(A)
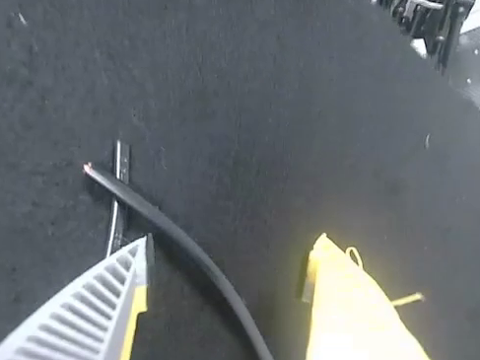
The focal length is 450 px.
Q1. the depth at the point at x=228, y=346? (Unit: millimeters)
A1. 143 mm

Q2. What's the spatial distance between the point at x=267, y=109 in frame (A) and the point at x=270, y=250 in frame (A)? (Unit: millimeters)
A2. 50 mm

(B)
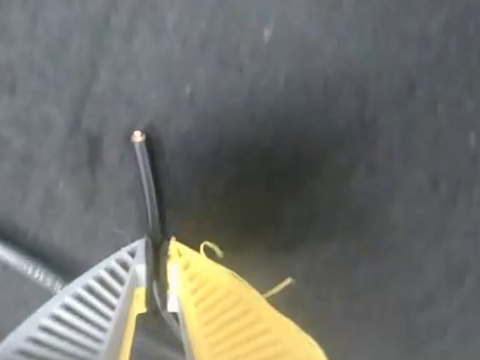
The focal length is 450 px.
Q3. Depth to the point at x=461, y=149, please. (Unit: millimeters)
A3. 114 mm

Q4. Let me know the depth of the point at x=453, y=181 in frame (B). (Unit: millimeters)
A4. 118 mm

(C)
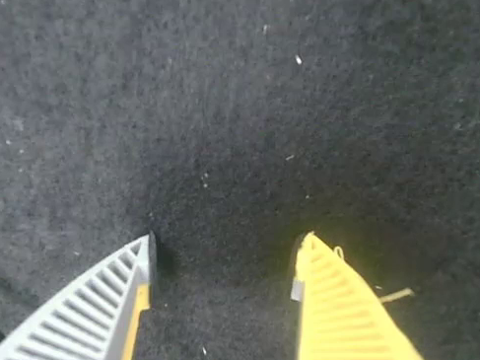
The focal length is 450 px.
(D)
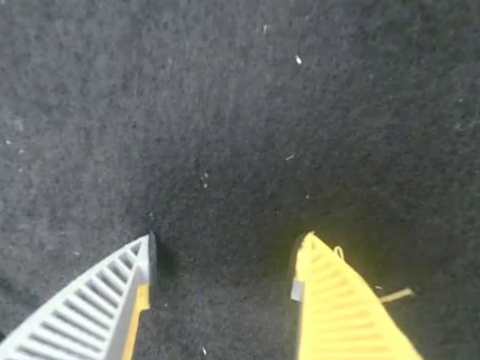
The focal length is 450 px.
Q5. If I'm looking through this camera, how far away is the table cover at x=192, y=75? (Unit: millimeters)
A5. 104 mm

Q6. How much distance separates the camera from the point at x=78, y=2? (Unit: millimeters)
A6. 96 mm

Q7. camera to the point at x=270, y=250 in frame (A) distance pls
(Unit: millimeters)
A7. 155 mm

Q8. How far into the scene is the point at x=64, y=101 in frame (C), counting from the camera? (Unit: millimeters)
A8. 101 mm

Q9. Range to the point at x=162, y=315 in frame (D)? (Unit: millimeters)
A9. 122 mm

